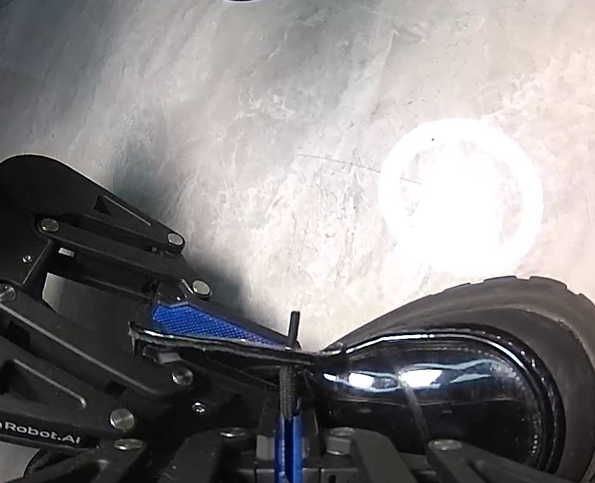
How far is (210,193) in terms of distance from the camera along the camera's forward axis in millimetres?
266

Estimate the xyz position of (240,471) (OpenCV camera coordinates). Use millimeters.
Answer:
(-12, 46, 89)

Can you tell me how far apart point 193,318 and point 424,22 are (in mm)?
173

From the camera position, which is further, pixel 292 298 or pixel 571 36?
pixel 292 298

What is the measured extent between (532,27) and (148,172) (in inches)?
9.14

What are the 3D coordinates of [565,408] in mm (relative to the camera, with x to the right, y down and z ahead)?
(83, 49, 125)

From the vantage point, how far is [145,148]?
11.65 inches

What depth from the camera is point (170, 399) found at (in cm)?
13.4

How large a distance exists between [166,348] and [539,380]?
0.116 meters

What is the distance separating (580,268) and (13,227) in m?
0.213

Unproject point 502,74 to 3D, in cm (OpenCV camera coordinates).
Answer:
(9.1, -7.7, 19.3)

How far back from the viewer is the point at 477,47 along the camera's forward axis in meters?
0.199

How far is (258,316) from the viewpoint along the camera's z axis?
24.3 centimetres

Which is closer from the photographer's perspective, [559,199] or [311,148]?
[559,199]

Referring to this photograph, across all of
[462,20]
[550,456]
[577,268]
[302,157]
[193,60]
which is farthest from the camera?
[193,60]

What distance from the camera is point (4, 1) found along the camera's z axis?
467 mm

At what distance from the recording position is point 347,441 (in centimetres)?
9.7

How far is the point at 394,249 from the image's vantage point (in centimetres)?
21.3

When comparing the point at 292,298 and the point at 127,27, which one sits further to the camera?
the point at 127,27

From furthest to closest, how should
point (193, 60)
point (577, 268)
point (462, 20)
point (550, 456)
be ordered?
point (193, 60)
point (462, 20)
point (577, 268)
point (550, 456)

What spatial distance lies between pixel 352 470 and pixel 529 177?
14.9 centimetres

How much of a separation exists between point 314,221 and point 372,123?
0.055 m

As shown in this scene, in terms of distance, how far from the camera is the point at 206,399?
0.145 meters
